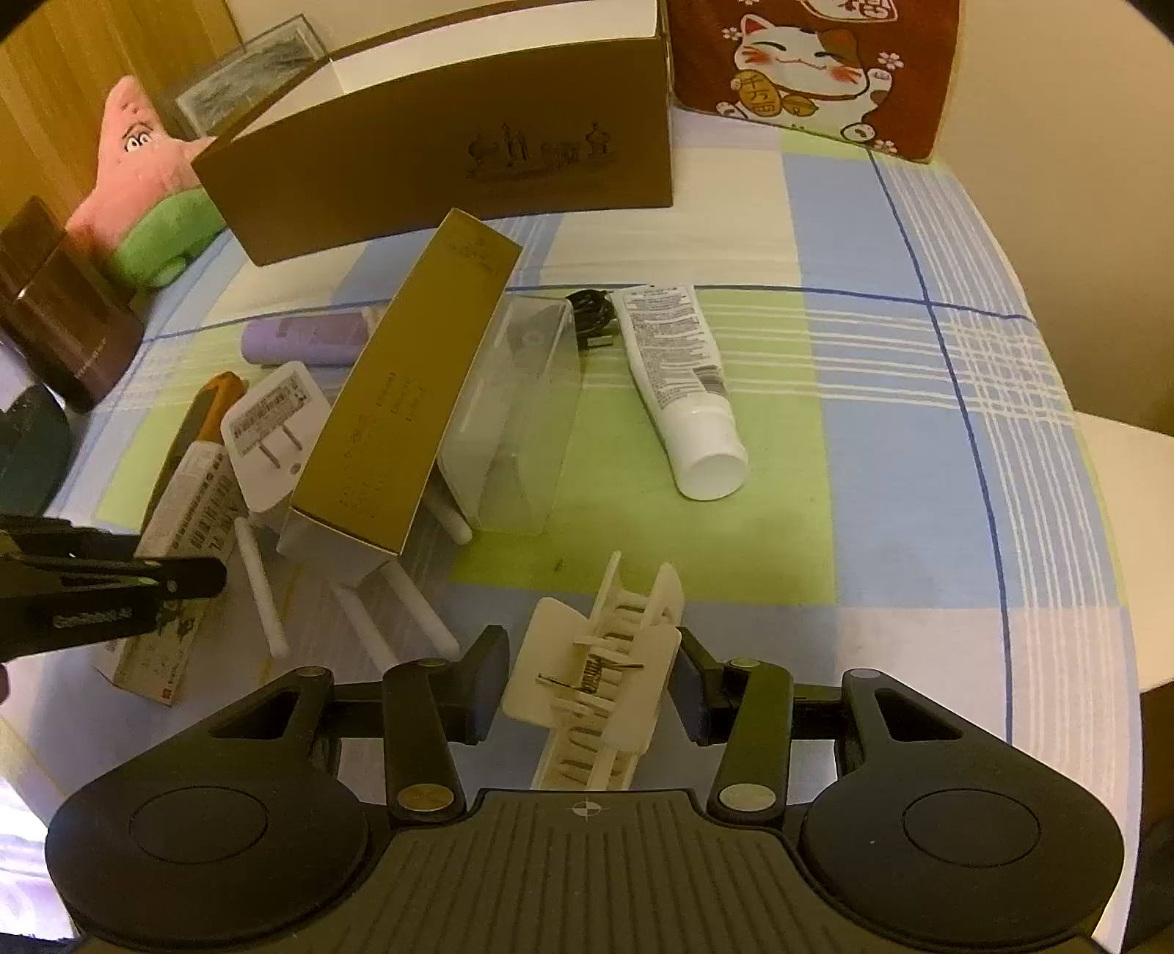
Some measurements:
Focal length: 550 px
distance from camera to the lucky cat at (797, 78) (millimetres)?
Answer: 308 millimetres
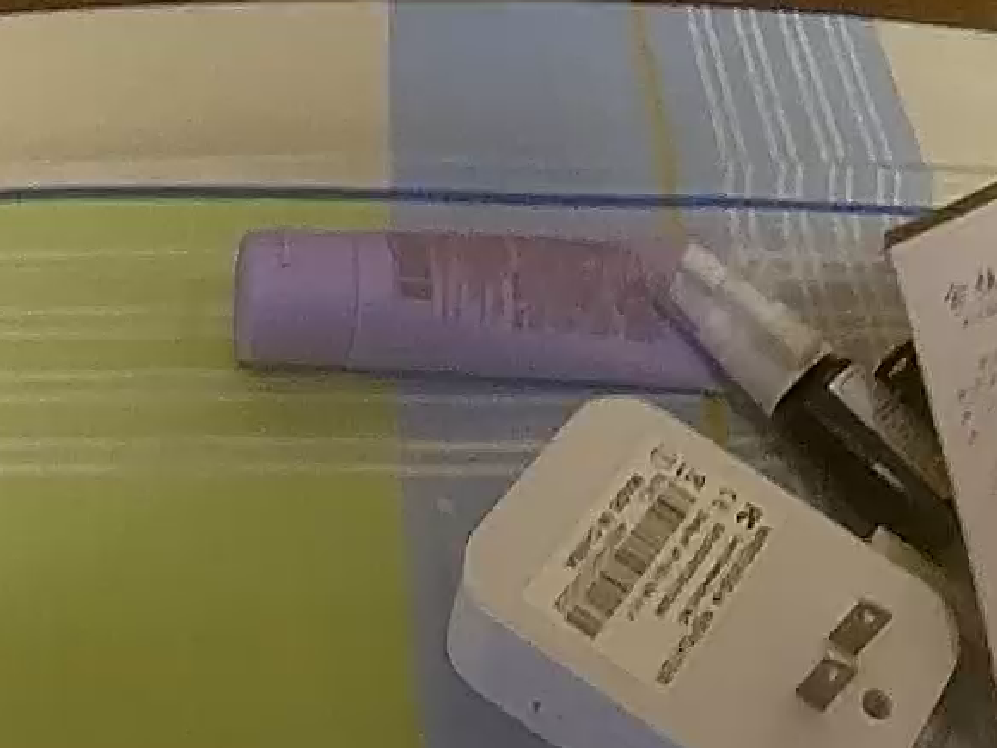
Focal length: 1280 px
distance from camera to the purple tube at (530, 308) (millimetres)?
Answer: 273 millimetres
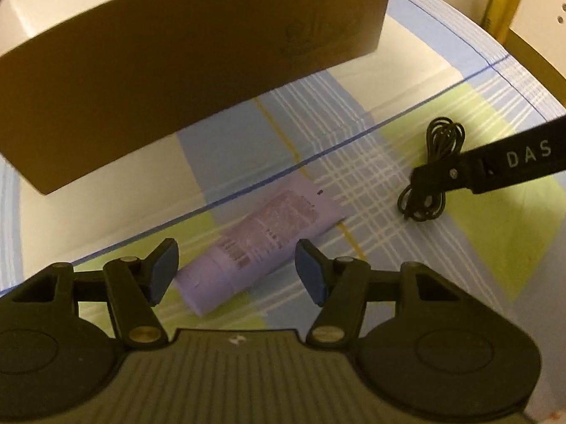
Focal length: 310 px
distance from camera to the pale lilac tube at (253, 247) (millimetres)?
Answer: 163 millimetres
